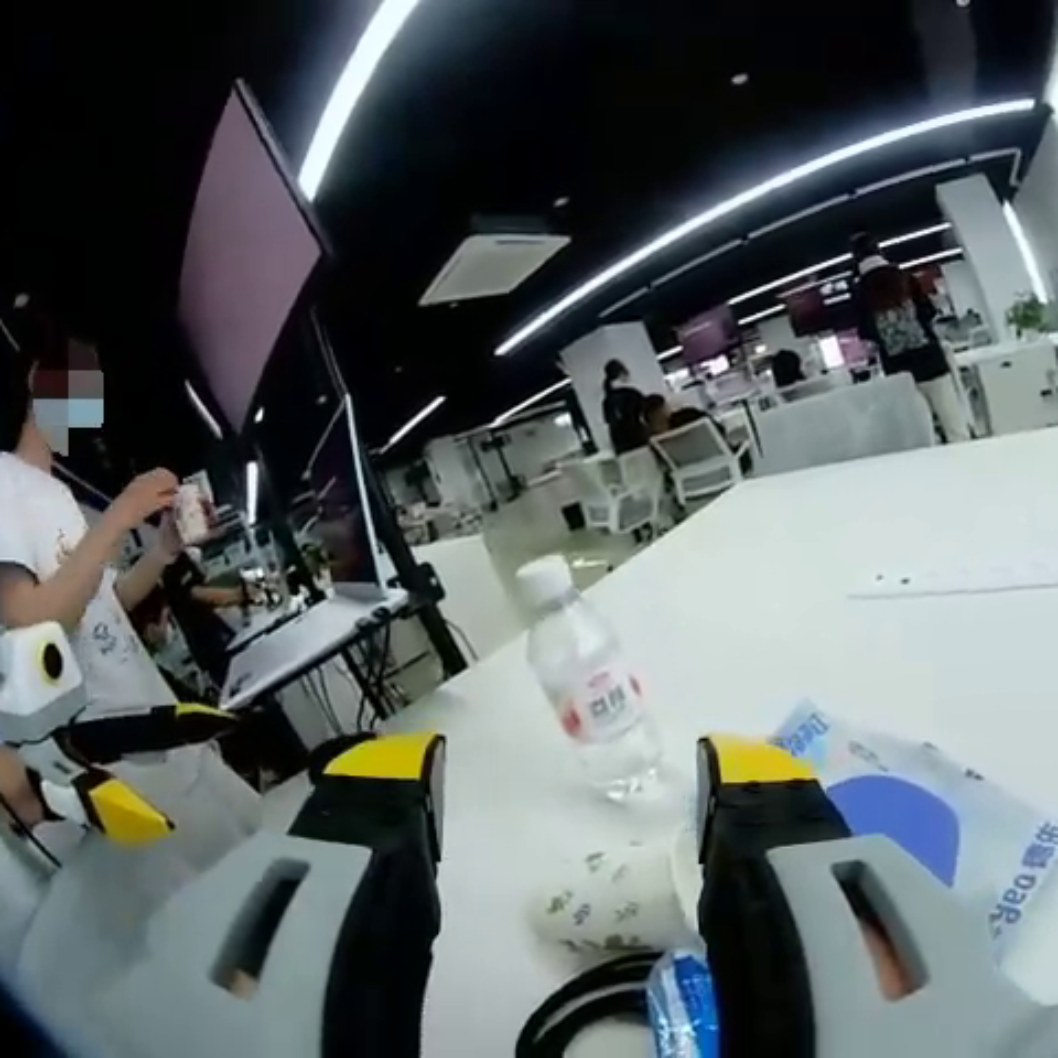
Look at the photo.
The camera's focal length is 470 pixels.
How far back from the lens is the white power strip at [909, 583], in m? The white power strip at [909, 583] has a depth from the camera of 0.38 m.
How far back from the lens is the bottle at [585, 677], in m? The bottle at [585, 677] has a depth from the camera of 0.27 m.
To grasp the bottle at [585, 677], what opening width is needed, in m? Measured across, the bottle at [585, 677] comes to 0.05 m.
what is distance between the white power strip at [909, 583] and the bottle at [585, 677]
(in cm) The straight-line distance between the white power strip at [909, 583] and the bottle at [585, 677] is 36 cm.
